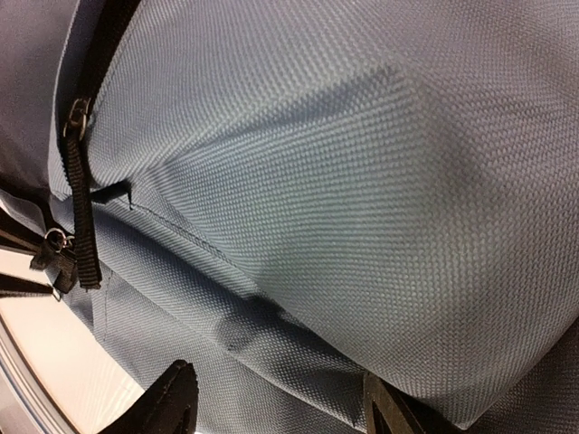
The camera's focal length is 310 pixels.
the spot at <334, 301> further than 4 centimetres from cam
yes
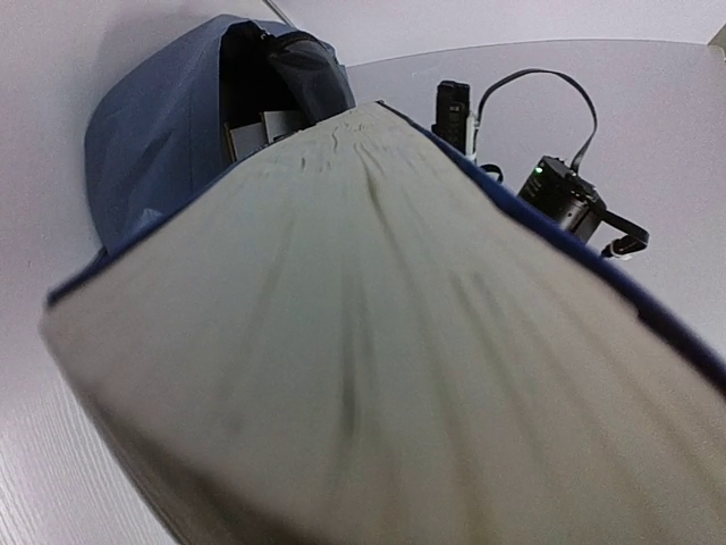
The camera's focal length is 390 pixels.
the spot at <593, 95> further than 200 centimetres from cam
no
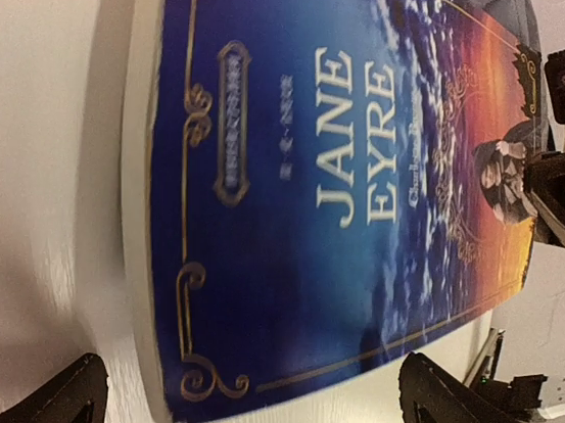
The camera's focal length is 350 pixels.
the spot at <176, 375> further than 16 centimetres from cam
no
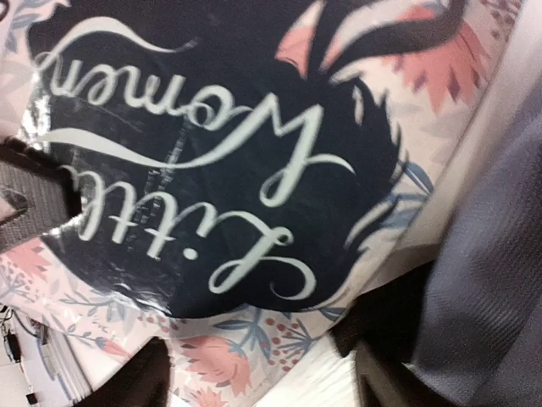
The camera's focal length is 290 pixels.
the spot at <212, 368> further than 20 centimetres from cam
no
